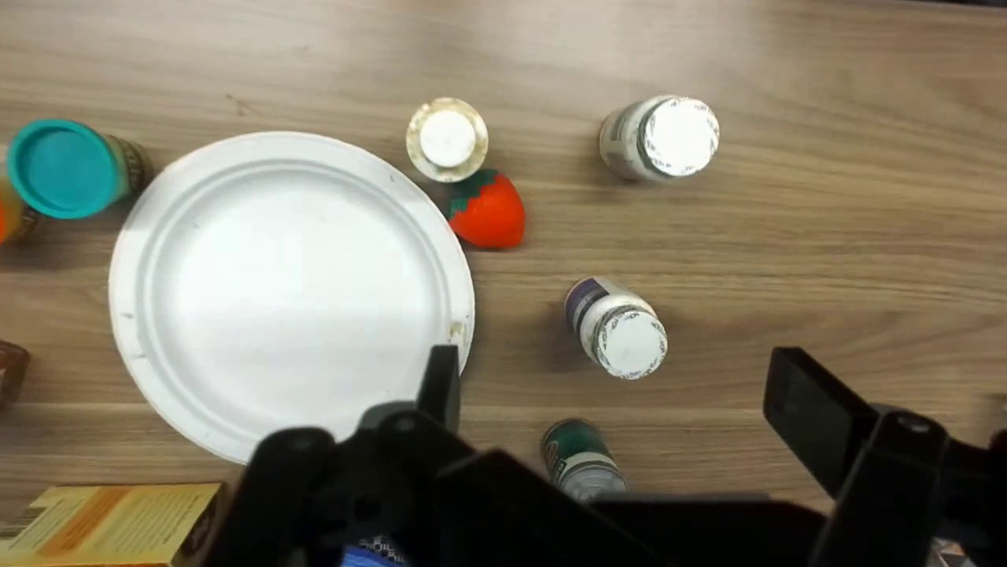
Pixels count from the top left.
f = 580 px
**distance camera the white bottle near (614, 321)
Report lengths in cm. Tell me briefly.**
Looking through the camera, the white bottle near (614, 321) is about 31.1 cm away.

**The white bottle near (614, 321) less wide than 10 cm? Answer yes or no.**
Yes

